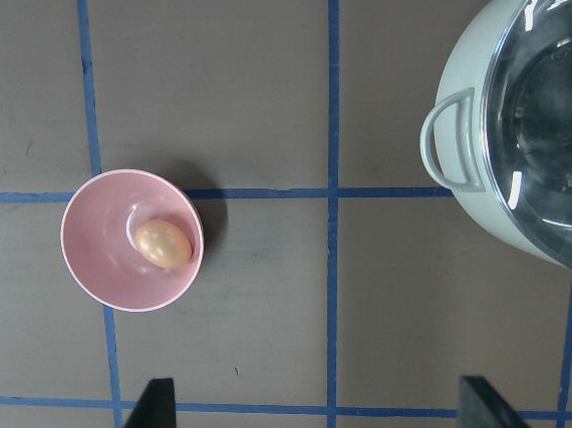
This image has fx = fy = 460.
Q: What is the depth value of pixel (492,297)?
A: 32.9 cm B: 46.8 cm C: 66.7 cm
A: B
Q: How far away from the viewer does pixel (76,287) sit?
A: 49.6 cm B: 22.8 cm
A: A
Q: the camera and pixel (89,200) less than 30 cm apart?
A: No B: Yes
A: A
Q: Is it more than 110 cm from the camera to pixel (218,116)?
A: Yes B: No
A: B
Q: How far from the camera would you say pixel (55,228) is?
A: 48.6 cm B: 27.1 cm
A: A
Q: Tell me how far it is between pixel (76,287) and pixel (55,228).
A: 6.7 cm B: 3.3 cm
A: A
